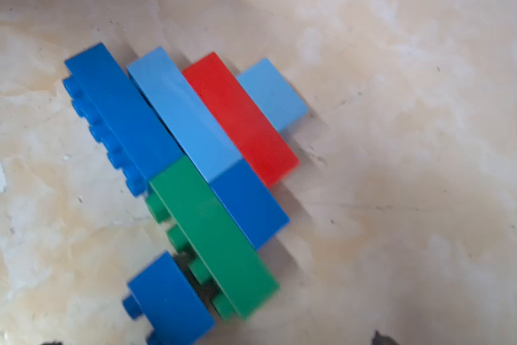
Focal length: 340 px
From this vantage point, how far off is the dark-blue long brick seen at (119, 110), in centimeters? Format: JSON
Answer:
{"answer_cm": 14.7}
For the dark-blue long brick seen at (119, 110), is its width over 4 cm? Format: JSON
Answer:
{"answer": false}
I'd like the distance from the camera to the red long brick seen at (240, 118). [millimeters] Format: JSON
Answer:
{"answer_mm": 151}
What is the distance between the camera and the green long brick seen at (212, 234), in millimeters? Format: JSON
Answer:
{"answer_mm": 135}
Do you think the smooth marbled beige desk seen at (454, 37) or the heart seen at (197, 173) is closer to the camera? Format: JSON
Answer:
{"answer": "heart"}
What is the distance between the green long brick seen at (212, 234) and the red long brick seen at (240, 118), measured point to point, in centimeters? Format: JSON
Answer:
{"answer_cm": 5.0}
